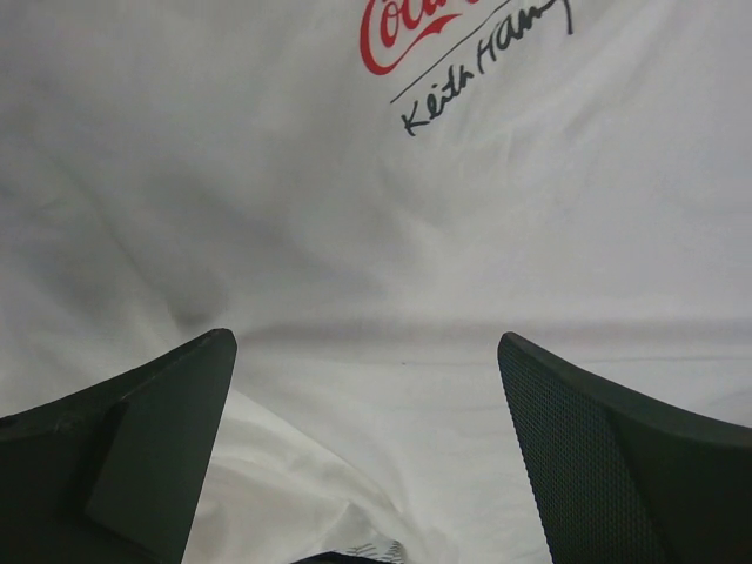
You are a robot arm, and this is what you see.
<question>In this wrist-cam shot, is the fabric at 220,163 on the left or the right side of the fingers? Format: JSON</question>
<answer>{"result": "left"}</answer>
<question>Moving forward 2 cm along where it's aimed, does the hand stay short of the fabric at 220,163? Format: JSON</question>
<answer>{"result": true}</answer>
